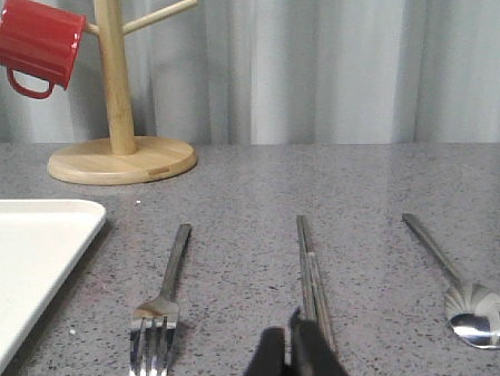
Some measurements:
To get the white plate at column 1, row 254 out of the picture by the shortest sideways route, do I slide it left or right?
left
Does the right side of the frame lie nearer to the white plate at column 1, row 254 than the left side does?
no
